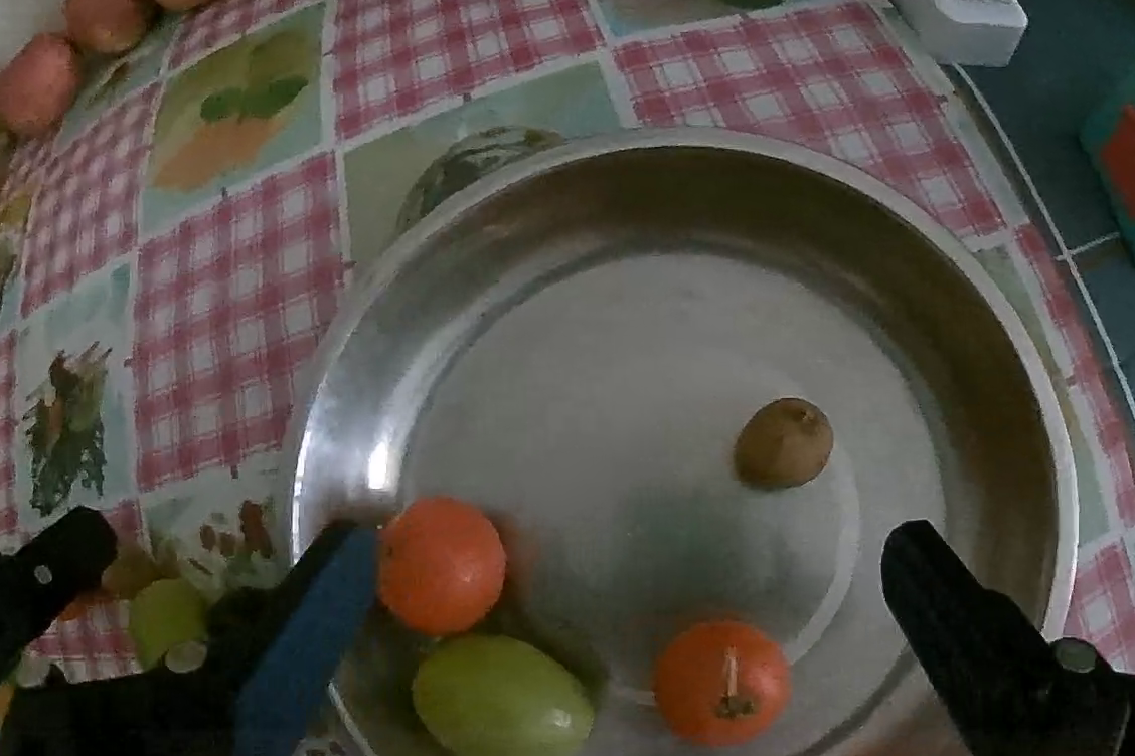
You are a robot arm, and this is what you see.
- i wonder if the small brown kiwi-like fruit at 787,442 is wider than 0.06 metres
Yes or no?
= no
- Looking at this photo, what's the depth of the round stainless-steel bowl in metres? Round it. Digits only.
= 0.20
